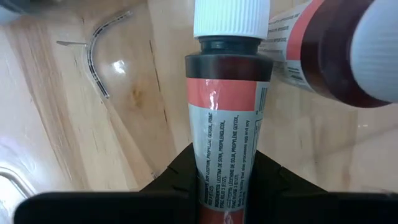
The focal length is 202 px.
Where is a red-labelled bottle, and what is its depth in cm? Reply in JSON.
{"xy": [227, 124], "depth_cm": 6.3}
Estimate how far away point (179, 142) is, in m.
0.136
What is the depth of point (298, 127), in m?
0.139
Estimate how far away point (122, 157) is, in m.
0.137
